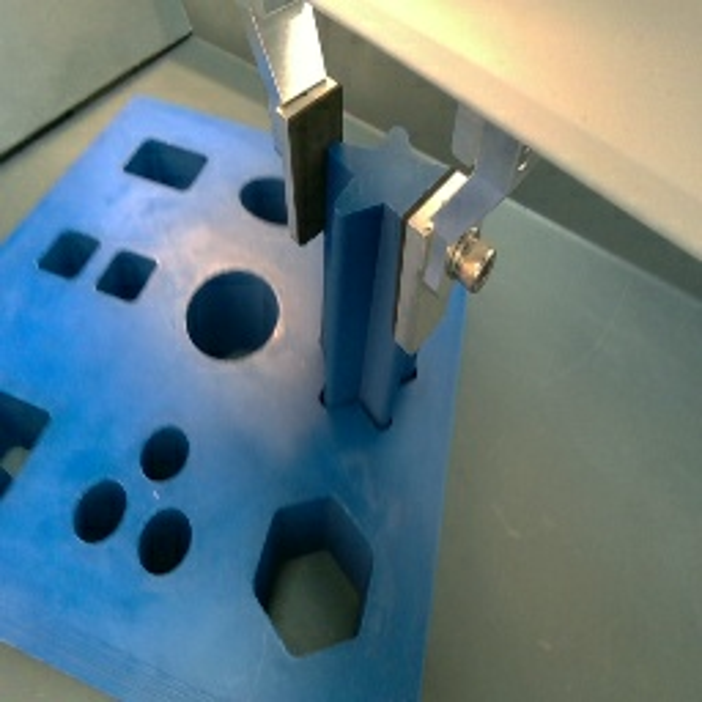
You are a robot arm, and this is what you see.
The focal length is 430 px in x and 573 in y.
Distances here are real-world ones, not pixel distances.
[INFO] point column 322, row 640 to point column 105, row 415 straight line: 117 mm
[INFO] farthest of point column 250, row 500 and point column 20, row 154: point column 20, row 154
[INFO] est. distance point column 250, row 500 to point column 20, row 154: 301 mm
